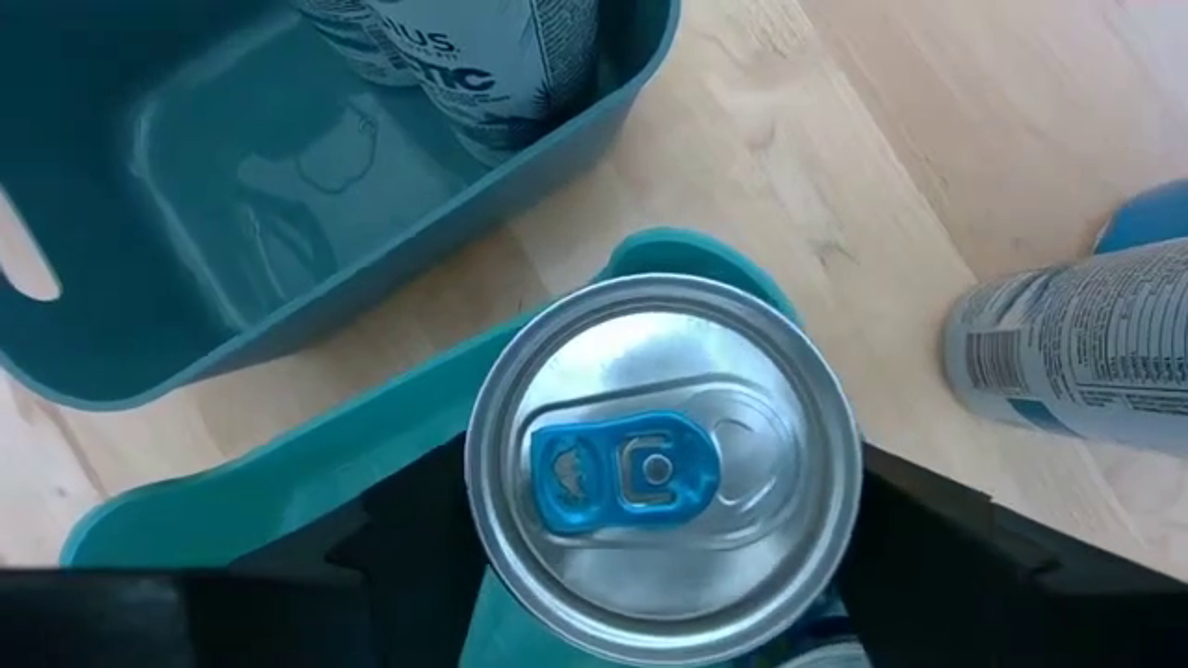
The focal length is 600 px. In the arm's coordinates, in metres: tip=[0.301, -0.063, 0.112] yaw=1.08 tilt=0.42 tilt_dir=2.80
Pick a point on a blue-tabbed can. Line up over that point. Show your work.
Blue-tabbed can: pixel (659, 474)
Spot straight below the gripper: (654, 440)
Gap right in the picture ≈ 0.000 m
Gap up in the picture ≈ -0.001 m
Picture right, in the arm's axes = (cos(yaw), sin(yaw)) = (cos(1.08), sin(1.08)) = (0.471, 0.882)
Picture up, in the arm's axes = (-sin(yaw), cos(yaw)) = (-0.882, 0.471)
Move = gap right × picture right + gap up × picture up = 0.000 × (0.471, 0.882) + (-0.001) × (-0.882, 0.471) = (0.001, 0.000) m
New position = tip + move = (0.301, -0.063) + (0.001, 0.000) = (0.302, -0.063) m
Distance to move = √(0.001² + 0.000²) = 0.001 m
Already lined up (within 0.02 m)? 0.001 < 0.02, so yes
